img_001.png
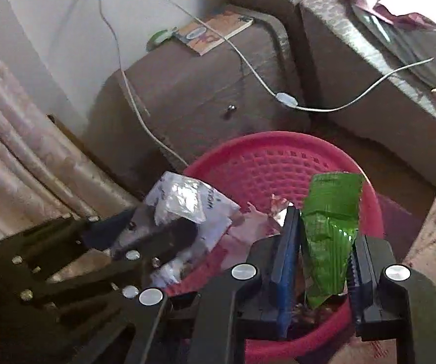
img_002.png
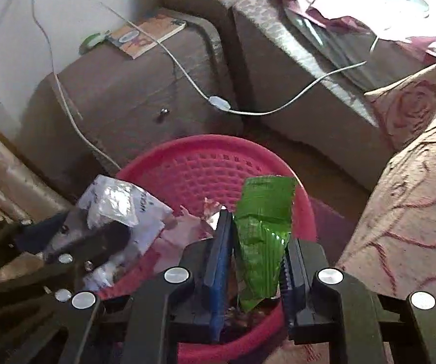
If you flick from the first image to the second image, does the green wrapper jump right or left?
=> Left
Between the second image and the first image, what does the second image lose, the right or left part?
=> Left
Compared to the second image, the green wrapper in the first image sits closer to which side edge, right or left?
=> Right
